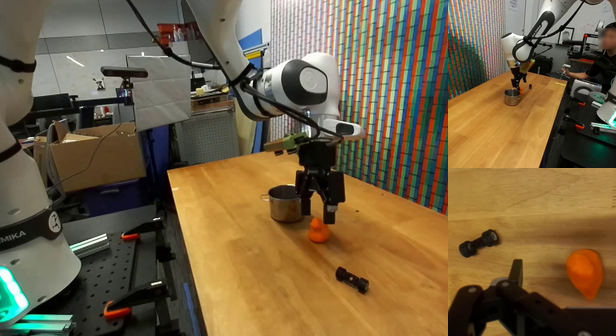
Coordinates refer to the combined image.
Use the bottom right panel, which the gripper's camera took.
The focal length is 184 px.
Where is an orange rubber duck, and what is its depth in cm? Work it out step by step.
Pixel: (585, 270)
Endpoints: (576, 250), (597, 292)
Span in pixels = √((597 - 576)² + (292 - 250)²) = 47 px
Physical span ≈ 4.7 cm
Distance = focal length × physical span / span in pixels = 184 × 4.7 / 47 = 18.4 cm
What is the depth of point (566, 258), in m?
0.22
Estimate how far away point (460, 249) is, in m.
0.24
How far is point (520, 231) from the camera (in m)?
0.23
